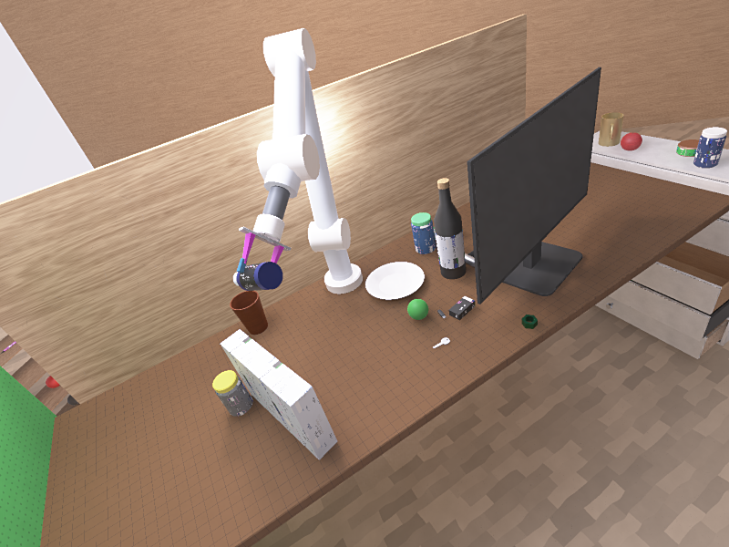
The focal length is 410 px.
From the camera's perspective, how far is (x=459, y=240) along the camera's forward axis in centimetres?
114.4

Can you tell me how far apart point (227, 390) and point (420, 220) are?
0.742 m

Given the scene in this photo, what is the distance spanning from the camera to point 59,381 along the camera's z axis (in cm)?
127.5

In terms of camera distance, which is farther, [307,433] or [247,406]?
[247,406]

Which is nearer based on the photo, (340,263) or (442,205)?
(442,205)

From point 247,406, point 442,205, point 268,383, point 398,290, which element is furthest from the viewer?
point 398,290

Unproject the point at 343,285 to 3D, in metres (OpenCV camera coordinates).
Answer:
(-0.063, 0.038, 1.254)

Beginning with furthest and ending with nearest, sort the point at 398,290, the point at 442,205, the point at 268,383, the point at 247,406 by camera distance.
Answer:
the point at 398,290 > the point at 442,205 > the point at 247,406 > the point at 268,383

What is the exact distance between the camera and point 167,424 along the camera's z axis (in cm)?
101.4

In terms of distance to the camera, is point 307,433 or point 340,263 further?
point 340,263

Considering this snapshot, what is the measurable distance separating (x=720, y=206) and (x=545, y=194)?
615mm

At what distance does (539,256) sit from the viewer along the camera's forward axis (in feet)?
3.845

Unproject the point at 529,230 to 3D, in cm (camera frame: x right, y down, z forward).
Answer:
(42.4, -11.1, 105.0)

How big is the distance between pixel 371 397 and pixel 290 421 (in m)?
0.201

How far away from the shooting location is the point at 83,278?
118.3 cm

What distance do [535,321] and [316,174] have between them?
2.051 ft

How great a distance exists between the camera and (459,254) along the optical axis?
1.169 metres

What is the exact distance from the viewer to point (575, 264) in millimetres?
1137

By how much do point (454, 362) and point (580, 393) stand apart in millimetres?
927

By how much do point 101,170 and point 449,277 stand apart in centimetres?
100.5

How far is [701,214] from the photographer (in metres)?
1.204

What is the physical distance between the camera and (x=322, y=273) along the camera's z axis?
1.598 metres

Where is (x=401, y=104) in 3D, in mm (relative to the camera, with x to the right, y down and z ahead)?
(131, -600, 1454)
